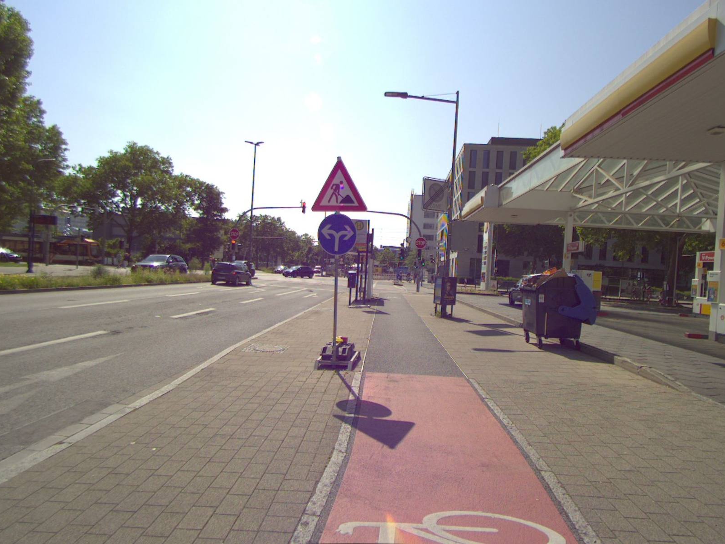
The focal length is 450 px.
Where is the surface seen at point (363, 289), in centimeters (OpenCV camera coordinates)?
(3, 80, 2134)

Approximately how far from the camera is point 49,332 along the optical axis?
311 inches

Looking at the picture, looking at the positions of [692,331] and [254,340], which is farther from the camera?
[692,331]

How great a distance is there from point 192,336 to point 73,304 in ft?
17.6

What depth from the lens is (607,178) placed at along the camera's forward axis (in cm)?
2251

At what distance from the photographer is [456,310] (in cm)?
1613

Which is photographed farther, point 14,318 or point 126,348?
point 14,318

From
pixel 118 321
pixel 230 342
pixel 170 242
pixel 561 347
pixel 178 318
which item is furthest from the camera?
pixel 170 242

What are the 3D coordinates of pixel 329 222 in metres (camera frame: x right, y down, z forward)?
(-0.49, -0.70, 6.62)

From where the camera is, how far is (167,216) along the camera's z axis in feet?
236

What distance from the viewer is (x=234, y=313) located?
1282cm

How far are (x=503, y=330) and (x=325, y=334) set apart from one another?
4595mm

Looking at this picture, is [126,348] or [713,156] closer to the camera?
[126,348]

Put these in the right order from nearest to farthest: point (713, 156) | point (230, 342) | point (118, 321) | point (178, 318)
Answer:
1. point (230, 342)
2. point (118, 321)
3. point (178, 318)
4. point (713, 156)

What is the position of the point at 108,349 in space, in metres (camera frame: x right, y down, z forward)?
(-4.04, 1.19, 7.04)

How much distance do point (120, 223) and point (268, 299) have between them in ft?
218

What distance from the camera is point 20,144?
41777 millimetres

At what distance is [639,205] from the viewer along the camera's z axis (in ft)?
94.2

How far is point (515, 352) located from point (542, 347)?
95cm

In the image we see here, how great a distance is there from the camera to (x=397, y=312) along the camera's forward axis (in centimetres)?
1452

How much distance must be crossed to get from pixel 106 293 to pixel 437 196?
1181 cm

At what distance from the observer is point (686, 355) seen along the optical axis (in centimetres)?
890

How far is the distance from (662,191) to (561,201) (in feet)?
25.7
